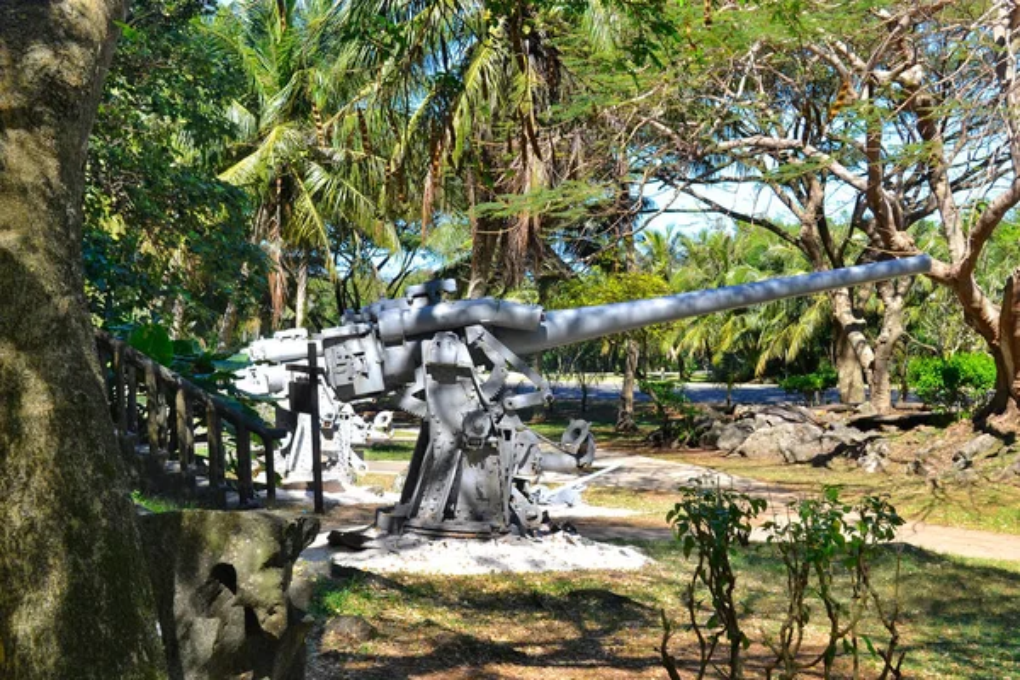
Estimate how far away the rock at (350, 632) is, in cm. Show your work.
Edges: (323, 629), (377, 632)
Physical size ≈ 30.2 cm
Size in pixels = √((377 - 323)² + (632 - 629)²) = 54 px
Focal length ≈ 1090 px
Distance from the camera = focal length · physical size / size in pixels = 1090 · 30.2 / 54 = 609.6 cm
